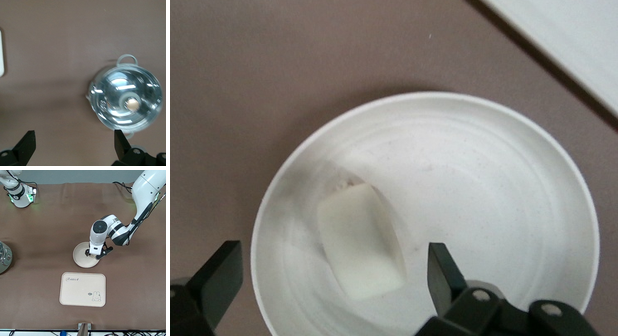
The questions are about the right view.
Prompt: how long the small pale bun at (x=361, y=242) in real life
(in cm) No need to be exact. Number only.
Response: 6

Prompt: open gripper how much for the small pale bun at (x=361, y=242) in cm? No need to be exact. Number only.
Response: 4

Prompt: distance camera the plate at (x=486, y=186)
(in cm) No need to be exact. Number only.
Response: 20

Prompt: Range to the small pale bun at (x=361, y=242) in cm? No need to be exact. Number only.
Response: 16

